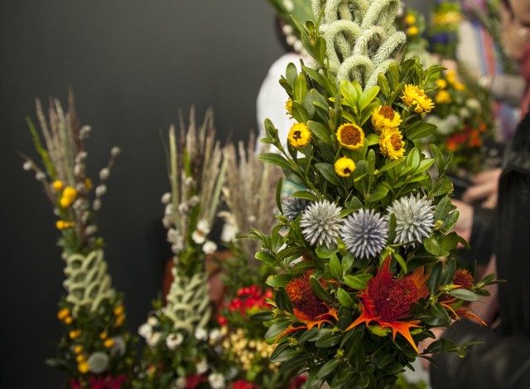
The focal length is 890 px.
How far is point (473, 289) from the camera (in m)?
0.880
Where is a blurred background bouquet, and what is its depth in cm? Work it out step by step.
Position in the image: (249, 271)
Edges: (249, 139), (252, 386)
Size in pixels = sqrt((252 - 249)^2 + (386 - 139)^2) = 247 px
Real size: about 35.2 cm
Depth = focal length * real size / size in pixels = 890 * 35.2 / 247 = 126.8 cm
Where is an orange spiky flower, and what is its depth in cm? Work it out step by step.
Position in the image: (392, 301)
Edges: (378, 323), (420, 268)
Size in pixels = sqrt((420 - 378)^2 + (323 - 268)^2) = 69 px
Real size: about 6.7 cm
Depth = focal length * real size / size in pixels = 890 * 6.7 / 69 = 86.4 cm
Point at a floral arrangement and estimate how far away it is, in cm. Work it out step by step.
Position in the image: (82, 255)
Edges: (55, 101), (102, 385)
Size in pixels = sqrt((102 - 55)^2 + (385 - 101)^2) = 288 px
Real size: about 42.7 cm
Depth = focal length * real size / size in pixels = 890 * 42.7 / 288 = 132.0 cm
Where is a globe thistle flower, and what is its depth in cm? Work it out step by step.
Position in the image: (365, 233)
Edges: (358, 257), (371, 209)
Size in pixels = sqrt((371 - 358)^2 + (257 - 209)^2) = 50 px
Real size: about 4.7 cm
Depth = focal length * real size / size in pixels = 890 * 4.7 / 50 = 83.7 cm
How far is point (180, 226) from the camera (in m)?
1.282
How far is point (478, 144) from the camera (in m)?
1.733
